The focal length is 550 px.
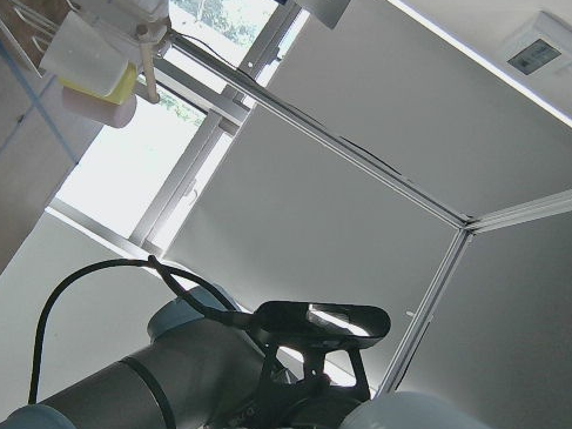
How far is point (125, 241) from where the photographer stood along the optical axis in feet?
8.16

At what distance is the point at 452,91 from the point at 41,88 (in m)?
2.35

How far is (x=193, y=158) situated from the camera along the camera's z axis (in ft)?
8.88

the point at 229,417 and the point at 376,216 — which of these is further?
the point at 376,216

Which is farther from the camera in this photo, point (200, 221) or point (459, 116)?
point (459, 116)

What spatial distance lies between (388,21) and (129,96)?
2.34 m

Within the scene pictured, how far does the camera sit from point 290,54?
274.9 cm

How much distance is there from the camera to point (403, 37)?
2.83m

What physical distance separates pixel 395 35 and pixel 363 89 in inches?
13.08

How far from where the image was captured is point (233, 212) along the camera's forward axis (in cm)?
253.5

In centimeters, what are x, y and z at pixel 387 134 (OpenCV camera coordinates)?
(50.2, -39.6, 275.9)

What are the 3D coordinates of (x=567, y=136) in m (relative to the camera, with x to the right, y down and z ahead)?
(1.464, -0.401, 2.902)

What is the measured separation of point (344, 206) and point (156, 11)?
157.9 cm

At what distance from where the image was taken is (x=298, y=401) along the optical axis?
33.9 cm

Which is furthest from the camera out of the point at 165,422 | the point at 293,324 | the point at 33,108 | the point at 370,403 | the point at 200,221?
the point at 200,221

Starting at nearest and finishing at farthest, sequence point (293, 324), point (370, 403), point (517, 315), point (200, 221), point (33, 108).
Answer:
1. point (370, 403)
2. point (293, 324)
3. point (33, 108)
4. point (200, 221)
5. point (517, 315)

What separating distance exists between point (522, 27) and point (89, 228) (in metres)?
2.15

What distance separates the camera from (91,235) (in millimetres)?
2369

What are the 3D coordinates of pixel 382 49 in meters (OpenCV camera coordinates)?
(0.483, -0.826, 2.809)

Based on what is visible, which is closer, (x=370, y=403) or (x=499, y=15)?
(x=370, y=403)

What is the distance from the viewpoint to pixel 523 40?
8.148 ft

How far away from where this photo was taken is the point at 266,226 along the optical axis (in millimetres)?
2544

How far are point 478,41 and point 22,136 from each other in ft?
8.00
